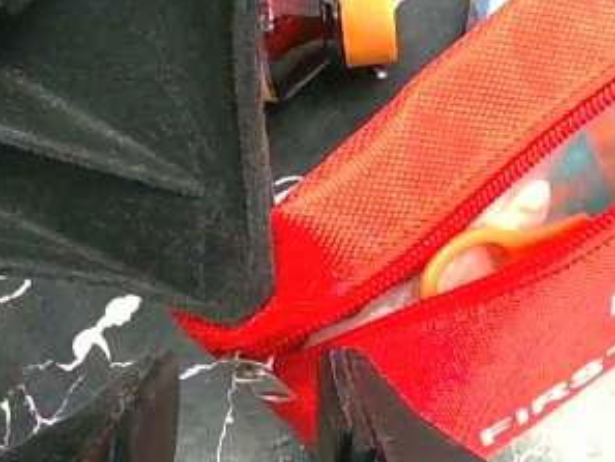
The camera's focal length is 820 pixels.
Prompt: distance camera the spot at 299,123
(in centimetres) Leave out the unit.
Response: 27.7

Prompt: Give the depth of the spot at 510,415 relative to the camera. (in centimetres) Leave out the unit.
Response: 20.9

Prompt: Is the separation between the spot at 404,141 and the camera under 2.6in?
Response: No.

